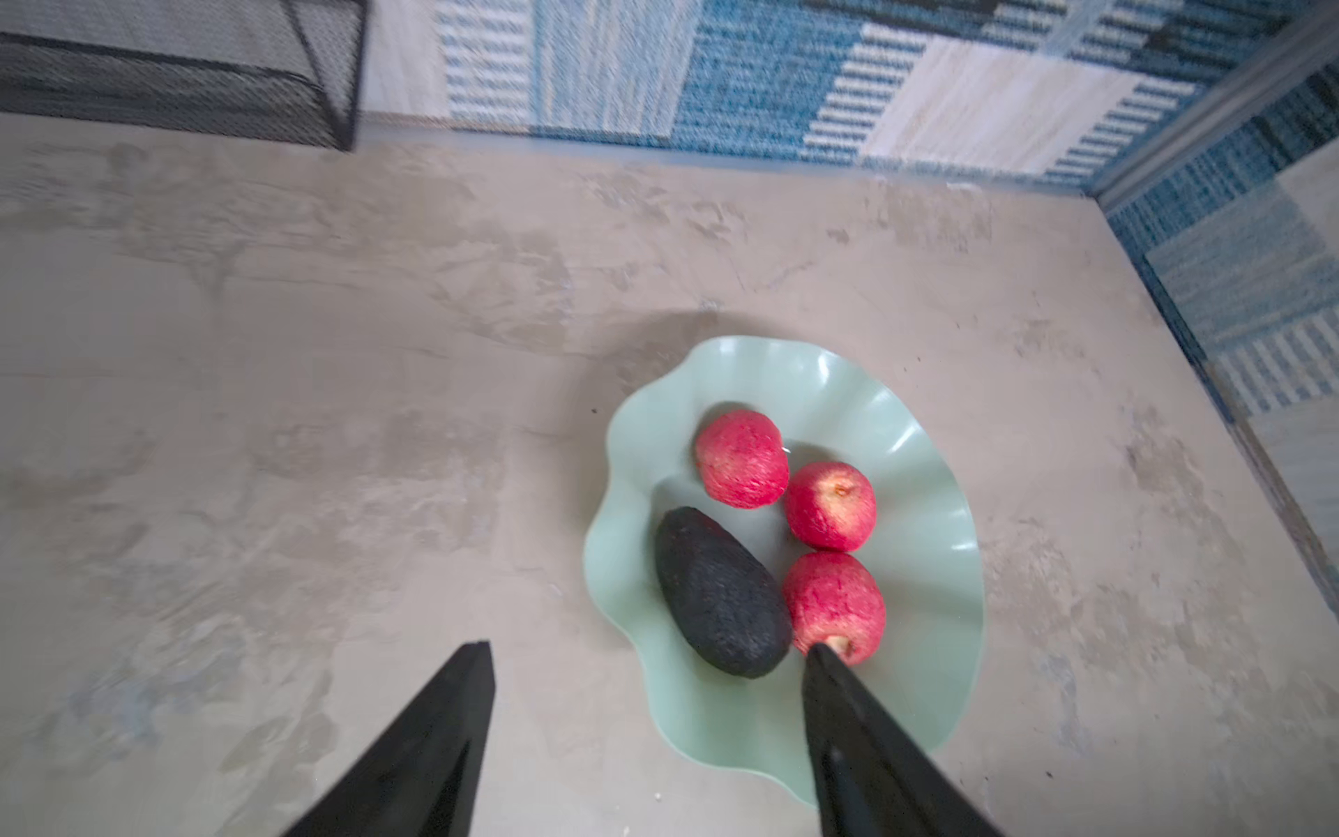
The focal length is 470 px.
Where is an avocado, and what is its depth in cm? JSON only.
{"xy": [722, 594], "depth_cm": 24.3}
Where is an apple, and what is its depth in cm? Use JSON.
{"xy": [830, 495], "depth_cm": 28.2}
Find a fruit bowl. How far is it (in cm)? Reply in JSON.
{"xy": [732, 722], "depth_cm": 22.5}
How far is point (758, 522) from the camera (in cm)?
31.5
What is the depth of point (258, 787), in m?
0.220
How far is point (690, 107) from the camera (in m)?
0.433
